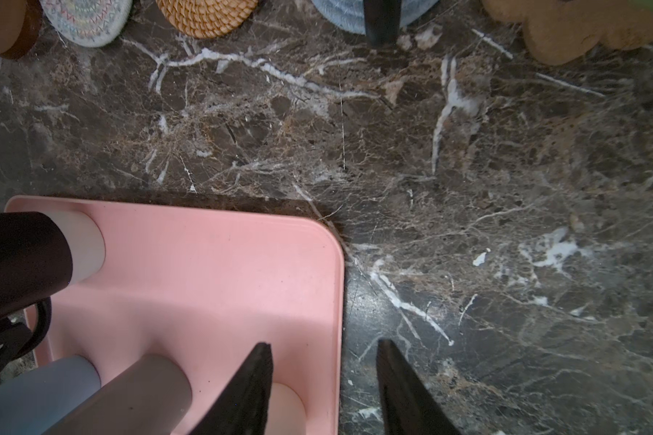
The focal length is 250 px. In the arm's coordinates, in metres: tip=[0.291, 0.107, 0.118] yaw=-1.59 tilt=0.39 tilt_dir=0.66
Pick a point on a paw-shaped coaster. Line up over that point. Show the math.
Paw-shaped coaster: at (579, 29)
Where the gripper would land: (356, 259)
Gap right in the picture ~ 0.124 m
Gap up in the picture ~ 0.141 m
Picture right, in the arm's axes = (cos(yaw), sin(yaw)) = (cos(-1.59), sin(-1.59)) = (-0.019, -1.000)
Picture up, in the arm's axes = (-sin(yaw), cos(yaw)) = (1.000, -0.019)
Move = gap right * picture right + gap up * picture up = 0.124 * (-0.019, -1.000) + 0.141 * (1.000, -0.019) = (0.139, -0.127) m
Target = tip + move = (0.291, 0.107) + (0.139, -0.127) = (0.430, -0.020) m
Length of the move = sqrt(0.139**2 + (-0.127)**2) = 0.188 m
Lined up already (within 0.02 m)? 0.188 >= 0.02, so no
